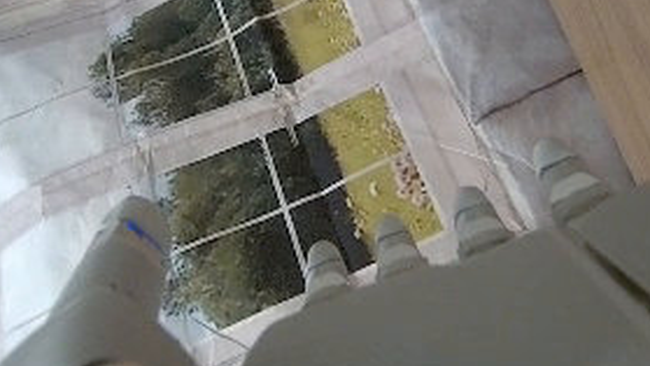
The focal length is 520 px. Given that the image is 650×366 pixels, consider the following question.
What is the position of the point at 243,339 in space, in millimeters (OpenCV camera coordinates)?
(-69, 120, 453)

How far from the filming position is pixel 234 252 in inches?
18.66

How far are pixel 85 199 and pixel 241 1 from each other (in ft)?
0.80

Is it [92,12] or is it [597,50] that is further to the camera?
[92,12]

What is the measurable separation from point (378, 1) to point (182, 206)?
270 mm

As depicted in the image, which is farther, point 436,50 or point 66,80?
point 66,80

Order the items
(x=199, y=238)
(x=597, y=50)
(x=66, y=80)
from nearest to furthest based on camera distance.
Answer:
(x=597, y=50) < (x=199, y=238) < (x=66, y=80)

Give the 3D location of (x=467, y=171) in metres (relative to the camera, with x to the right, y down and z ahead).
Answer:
(0.129, -0.011, 0.466)

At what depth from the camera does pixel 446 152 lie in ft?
1.55

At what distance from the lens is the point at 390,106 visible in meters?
0.50

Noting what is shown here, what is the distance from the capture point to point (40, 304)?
48.9cm

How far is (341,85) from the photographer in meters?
0.52

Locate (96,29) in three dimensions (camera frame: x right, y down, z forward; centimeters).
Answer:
(-25.8, -16.1, 58.1)

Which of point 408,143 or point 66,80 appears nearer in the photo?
point 408,143

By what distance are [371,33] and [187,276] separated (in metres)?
0.28

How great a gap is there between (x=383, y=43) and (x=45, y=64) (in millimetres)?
366

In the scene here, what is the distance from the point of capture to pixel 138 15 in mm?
583

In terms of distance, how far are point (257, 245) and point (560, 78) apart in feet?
1.02

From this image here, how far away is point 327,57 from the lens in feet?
1.72

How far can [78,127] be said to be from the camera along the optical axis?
0.53 m

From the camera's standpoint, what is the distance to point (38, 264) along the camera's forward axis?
498mm

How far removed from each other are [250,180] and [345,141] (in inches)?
3.85

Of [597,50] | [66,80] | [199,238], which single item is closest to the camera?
[597,50]
